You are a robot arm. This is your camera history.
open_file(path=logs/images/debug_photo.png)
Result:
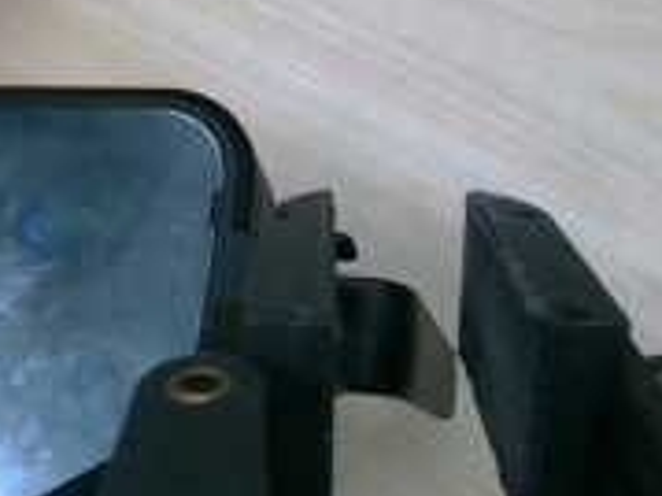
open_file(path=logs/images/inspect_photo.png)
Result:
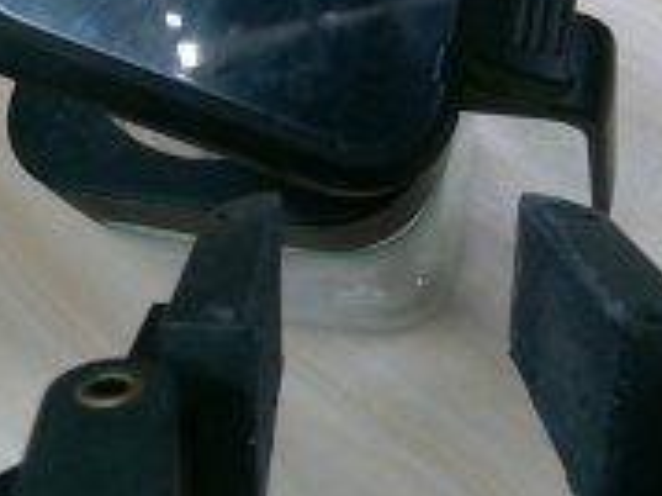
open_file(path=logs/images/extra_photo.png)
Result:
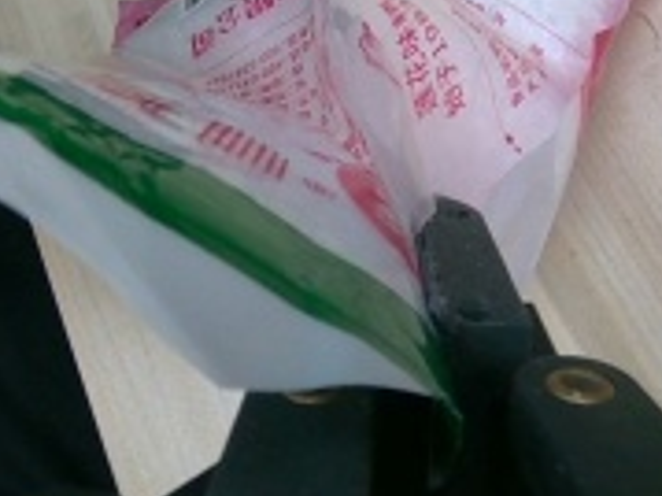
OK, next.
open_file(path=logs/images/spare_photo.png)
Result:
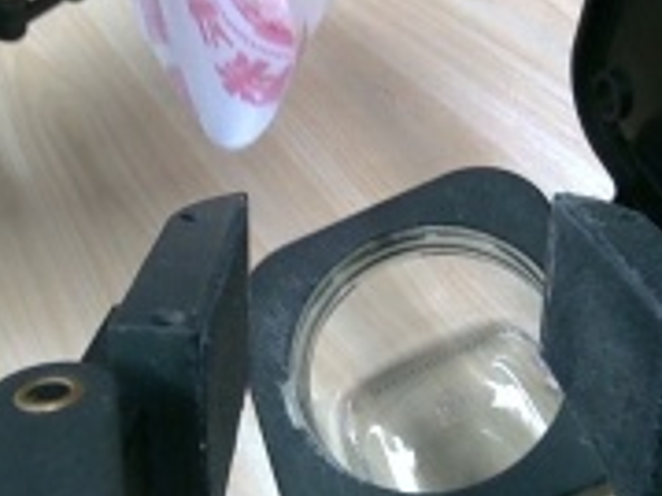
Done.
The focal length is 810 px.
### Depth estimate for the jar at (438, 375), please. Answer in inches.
approx. 9.7 inches

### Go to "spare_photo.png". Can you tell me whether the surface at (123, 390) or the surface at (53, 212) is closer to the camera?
the surface at (123, 390)

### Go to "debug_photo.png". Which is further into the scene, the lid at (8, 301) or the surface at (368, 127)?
the surface at (368, 127)

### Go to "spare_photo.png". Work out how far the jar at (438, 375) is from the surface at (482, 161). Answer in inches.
approx. 3.1 inches

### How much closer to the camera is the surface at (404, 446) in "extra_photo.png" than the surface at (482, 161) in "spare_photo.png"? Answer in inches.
7.9 inches

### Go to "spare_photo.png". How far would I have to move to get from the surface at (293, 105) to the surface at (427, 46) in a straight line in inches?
approx. 2.3 inches

